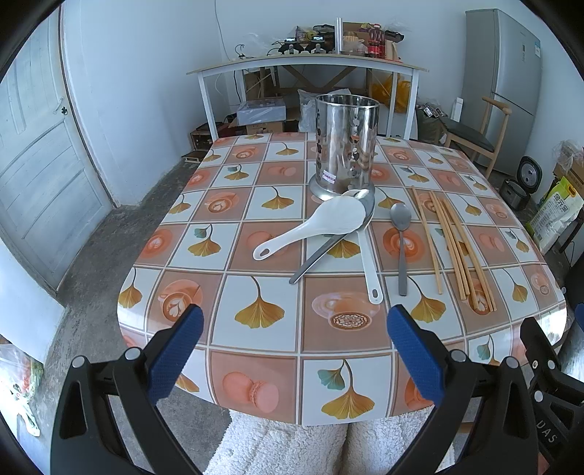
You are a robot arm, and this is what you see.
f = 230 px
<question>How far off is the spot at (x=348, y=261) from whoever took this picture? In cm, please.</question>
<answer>~28.0 centimeters</answer>
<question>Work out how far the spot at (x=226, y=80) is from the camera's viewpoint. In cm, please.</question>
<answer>~186.3 centimeters</answer>
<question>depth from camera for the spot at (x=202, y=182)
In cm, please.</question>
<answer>~44.1 centimeters</answer>
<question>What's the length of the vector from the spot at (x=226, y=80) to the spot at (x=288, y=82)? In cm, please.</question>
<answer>~70.9 centimeters</answer>
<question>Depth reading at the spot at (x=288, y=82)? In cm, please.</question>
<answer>~177.3 centimeters</answer>
